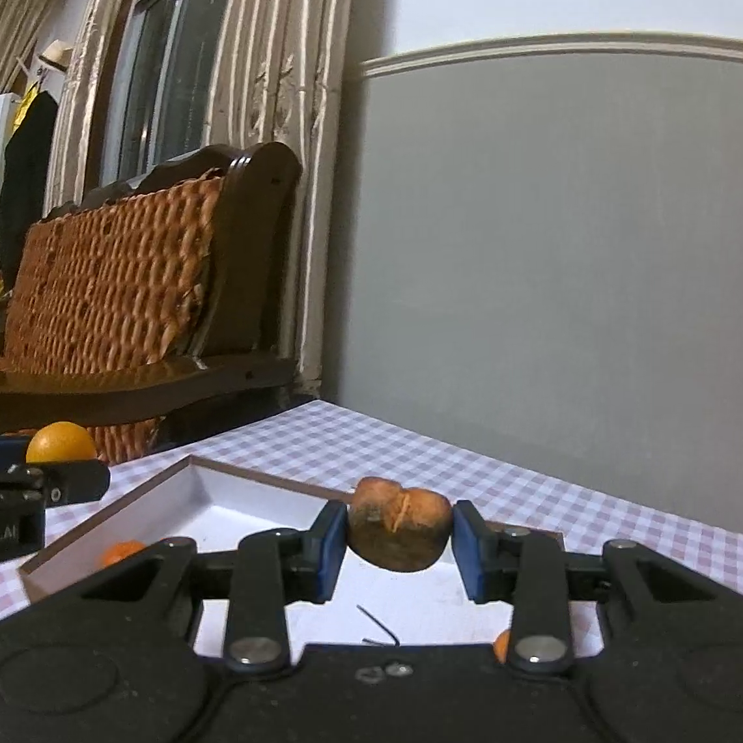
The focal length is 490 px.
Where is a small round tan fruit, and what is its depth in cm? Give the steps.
Location: (398, 529)
Edges: (348, 514), (447, 540)
Size in the image = sqrt((447 - 348)^2 + (540 - 514)^2) = 102 px
Actual size ≈ 2.9 cm
Depth = focal length * actual size / size in the image = 490 * 2.9 / 102 = 13.9 cm
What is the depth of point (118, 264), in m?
0.814
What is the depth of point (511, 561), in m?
0.099
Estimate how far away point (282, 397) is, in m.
0.753
